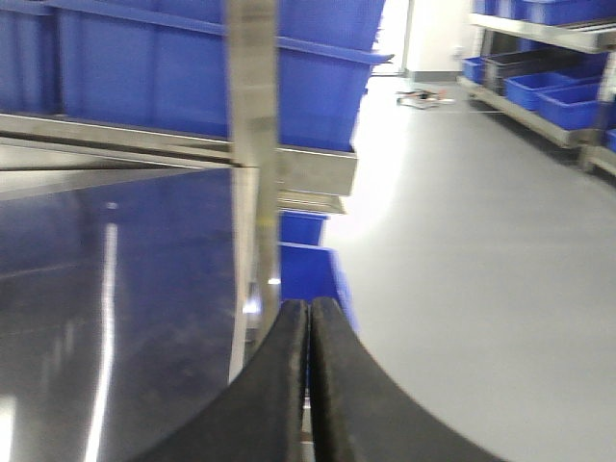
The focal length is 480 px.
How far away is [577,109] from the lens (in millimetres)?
2900

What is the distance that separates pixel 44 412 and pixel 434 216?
2229 millimetres

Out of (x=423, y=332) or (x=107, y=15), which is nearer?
(x=107, y=15)

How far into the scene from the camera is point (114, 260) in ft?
1.44

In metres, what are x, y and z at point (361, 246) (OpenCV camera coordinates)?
(0.243, 0.131, 2.070)

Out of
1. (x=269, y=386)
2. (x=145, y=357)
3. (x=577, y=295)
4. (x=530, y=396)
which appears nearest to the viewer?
(x=269, y=386)

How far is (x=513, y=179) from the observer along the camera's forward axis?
282.7 centimetres

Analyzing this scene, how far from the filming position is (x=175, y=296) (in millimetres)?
391

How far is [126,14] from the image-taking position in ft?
2.12

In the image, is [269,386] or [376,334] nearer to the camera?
[269,386]

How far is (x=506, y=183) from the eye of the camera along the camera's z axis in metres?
2.77

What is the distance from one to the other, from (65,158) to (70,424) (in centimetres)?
47.7

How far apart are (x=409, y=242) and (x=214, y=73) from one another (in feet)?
5.15

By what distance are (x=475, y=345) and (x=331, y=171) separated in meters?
1.03

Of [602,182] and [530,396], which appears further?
[602,182]

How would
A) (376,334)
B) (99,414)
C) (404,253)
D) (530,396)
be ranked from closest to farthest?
(99,414)
(530,396)
(376,334)
(404,253)

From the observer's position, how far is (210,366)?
1.061 feet

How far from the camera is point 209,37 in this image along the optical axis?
0.68 metres

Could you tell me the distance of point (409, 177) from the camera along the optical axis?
284.2 centimetres

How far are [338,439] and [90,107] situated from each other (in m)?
0.76

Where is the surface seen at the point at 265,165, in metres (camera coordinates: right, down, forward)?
(-0.058, -0.074, 0.676)

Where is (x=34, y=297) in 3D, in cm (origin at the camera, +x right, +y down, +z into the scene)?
(-21.7, 6.5, 38.4)

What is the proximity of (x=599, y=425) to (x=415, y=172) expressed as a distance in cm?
185.7
